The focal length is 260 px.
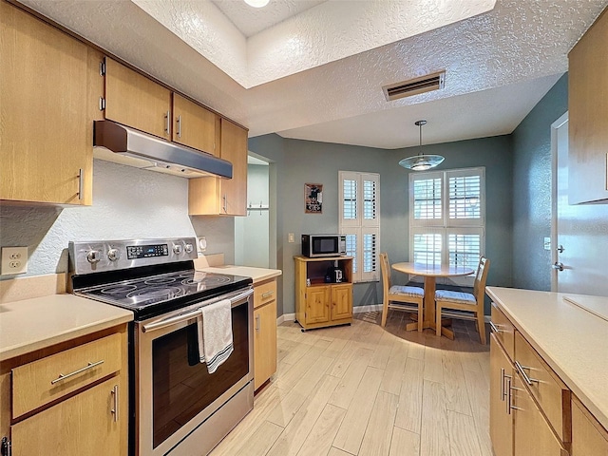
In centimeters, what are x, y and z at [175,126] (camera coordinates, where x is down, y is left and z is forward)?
(-63, 81, 165)

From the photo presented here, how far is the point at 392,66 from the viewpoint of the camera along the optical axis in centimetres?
144

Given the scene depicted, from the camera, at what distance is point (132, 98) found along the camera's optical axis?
142 cm

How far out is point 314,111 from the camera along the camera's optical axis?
6.69ft

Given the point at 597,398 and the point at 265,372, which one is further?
the point at 265,372

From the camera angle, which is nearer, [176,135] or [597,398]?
[597,398]

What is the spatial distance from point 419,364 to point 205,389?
6.31ft

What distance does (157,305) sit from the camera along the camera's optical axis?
1.18 m

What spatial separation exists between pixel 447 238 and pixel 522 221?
902mm

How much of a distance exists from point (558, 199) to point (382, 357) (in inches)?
80.6

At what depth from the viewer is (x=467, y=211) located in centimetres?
367

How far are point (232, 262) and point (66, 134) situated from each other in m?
1.64

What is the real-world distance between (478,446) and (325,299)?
6.38 feet

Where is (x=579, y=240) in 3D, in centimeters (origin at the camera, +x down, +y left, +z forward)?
(9, -193, 185)

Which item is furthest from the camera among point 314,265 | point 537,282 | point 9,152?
point 314,265

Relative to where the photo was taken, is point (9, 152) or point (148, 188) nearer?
point (9, 152)

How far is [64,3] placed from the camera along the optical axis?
1.03m

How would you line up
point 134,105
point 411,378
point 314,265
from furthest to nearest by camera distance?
point 314,265
point 411,378
point 134,105

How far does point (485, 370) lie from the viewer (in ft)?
7.64

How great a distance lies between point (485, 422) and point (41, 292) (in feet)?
8.73

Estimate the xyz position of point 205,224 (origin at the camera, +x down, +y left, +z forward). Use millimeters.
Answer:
(-29, 863, 2318)

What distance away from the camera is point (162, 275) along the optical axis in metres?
1.84

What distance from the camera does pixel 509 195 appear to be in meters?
3.46
